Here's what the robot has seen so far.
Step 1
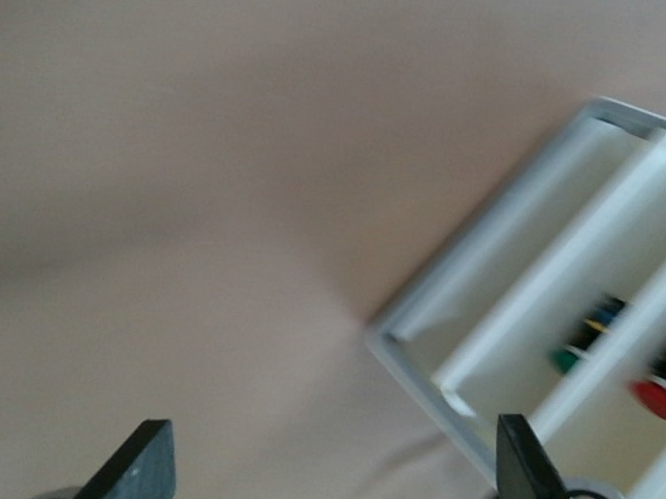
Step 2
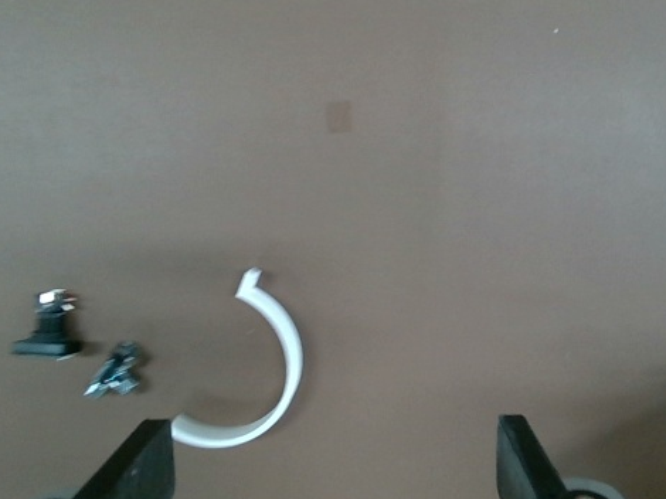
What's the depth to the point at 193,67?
Approximately 0.515 m.

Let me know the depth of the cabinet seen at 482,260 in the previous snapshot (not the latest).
That's 0.438 m.

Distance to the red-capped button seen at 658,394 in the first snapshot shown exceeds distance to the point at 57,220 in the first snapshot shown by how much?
I'd say 0.106 m.

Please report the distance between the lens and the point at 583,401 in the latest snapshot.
0.518 m or so.

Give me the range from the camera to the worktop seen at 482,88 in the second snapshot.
It's about 0.487 m away.

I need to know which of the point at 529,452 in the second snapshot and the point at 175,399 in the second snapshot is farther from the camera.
The point at 175,399 in the second snapshot is further away.

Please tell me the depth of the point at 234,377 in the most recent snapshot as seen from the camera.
0.553 m, roughly.

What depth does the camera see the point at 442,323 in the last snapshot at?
0.522 m or so.

